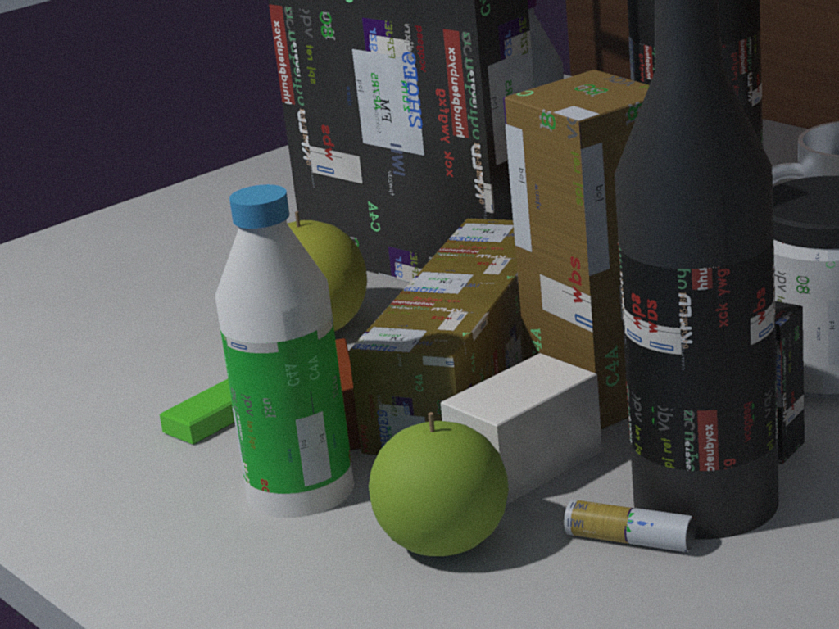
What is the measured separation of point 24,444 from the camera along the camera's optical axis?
1087 mm

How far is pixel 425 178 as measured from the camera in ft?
3.959

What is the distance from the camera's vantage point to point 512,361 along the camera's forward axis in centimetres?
108.1

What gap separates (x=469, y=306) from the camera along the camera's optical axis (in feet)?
3.420

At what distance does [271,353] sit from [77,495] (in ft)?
0.555

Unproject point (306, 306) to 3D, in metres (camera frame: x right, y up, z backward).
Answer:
(-0.059, 0.004, -0.931)

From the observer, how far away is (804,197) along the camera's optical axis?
103.4 cm

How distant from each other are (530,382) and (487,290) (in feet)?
0.316

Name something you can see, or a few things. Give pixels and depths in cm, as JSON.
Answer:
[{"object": "box", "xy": [440, 333], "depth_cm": 101.2}, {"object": "battery", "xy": [630, 525], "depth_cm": 90.5}]

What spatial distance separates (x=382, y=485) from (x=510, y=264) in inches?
9.43

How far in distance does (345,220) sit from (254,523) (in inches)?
14.14

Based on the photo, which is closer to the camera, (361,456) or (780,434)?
(780,434)

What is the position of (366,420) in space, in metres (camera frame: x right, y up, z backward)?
(-0.030, -0.061, -1.021)

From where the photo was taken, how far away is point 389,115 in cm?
120.8

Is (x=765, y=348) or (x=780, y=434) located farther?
(x=780, y=434)

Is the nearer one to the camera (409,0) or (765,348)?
(765,348)

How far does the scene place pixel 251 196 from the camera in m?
0.929

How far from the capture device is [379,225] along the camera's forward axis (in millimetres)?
1256
